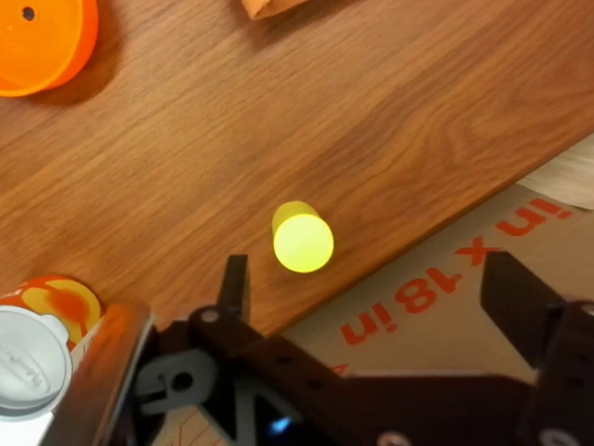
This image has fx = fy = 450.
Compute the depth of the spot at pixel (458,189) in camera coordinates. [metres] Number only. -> 0.289
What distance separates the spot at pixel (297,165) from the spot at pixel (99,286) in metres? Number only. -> 0.148
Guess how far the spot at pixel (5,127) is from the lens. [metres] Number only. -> 0.267
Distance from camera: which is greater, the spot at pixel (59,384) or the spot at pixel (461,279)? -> spot at pixel (461,279)
